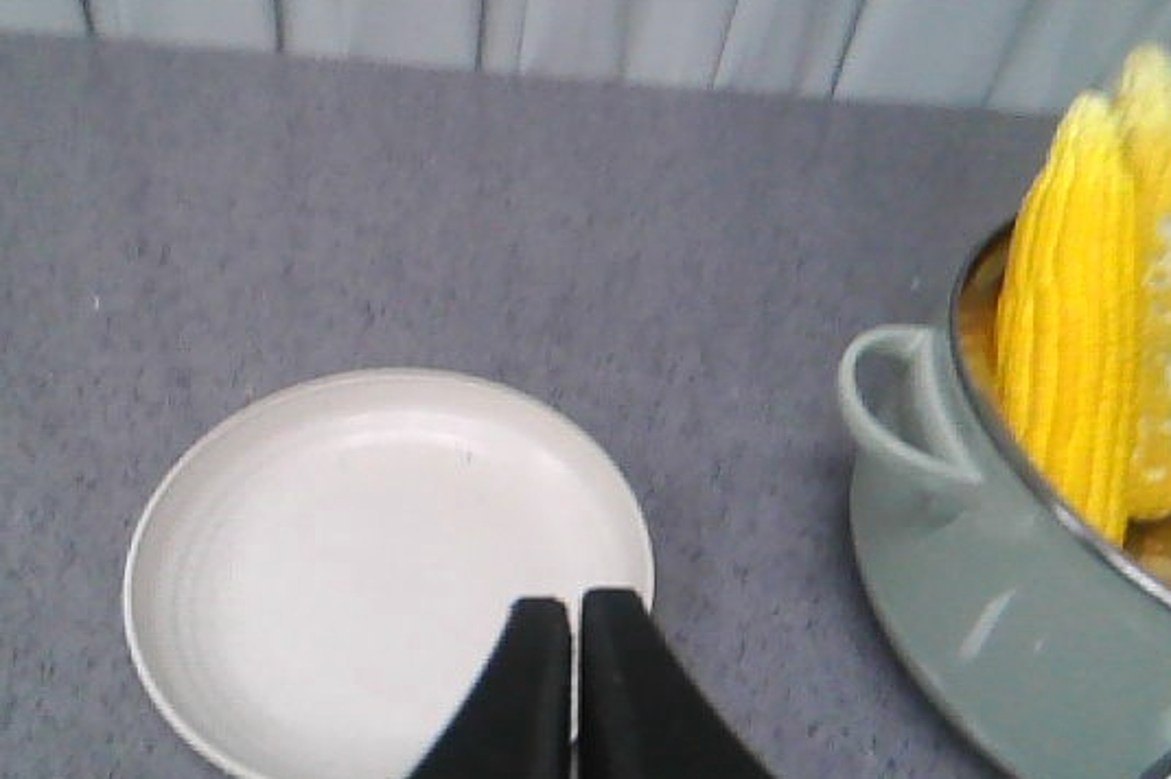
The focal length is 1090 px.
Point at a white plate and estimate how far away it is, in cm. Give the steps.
Location: (335, 554)
Edge pixels: (162, 714), (564, 418)
Apparent size = √((564 - 162)² + (714 - 418)²) = 499 px
Physical size ≈ 19.6 cm
Distance from the camera = focal length × physical size / apparent size = 1090 × 19.6 / 499 = 42.8 cm
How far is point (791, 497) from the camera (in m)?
0.49
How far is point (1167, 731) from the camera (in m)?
0.33
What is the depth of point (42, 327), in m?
0.52
